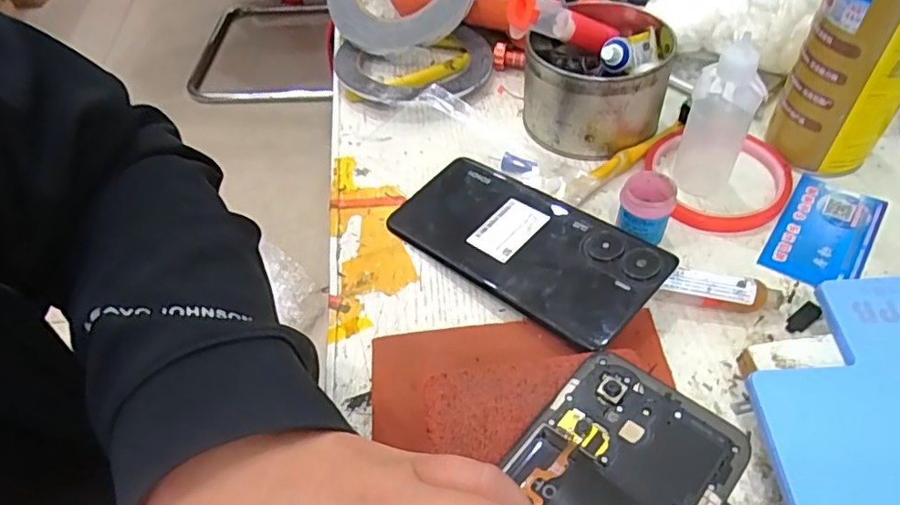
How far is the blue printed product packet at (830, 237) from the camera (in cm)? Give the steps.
Endpoints: (838, 188), (801, 282)
Real size: about 6.0 cm
Apparent size = sqrt((838 - 801)^2 + (282 - 188)^2) = 101 px
Focal length: about 570 px
Distance from the camera = focal length * real size / apparent size = 570 * 6.0 / 101 = 33.9 cm
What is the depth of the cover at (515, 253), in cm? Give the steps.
Endpoints: (413, 195), (641, 309)
Real size: about 14.5 cm
Apparent size = sqrt((641 - 413)^2 + (309 - 195)^2) = 255 px
Distance from the camera = focal length * real size / apparent size = 570 * 14.5 / 255 = 32.4 cm
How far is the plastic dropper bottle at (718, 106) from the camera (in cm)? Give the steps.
Endpoints: (748, 35), (679, 190)
Real size: about 9.9 cm
Apparent size = sqrt((748 - 679)^2 + (190 - 35)^2) = 170 px
Distance from the camera = focal length * real size / apparent size = 570 * 9.9 / 170 = 33.2 cm
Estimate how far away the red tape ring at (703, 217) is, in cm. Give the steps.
Endpoints: (643, 168), (790, 168)
Real size: about 9.2 cm
Apparent size = 790 - 643 = 147 px
Distance from the camera = focal length * real size / apparent size = 570 * 9.2 / 147 = 35.7 cm
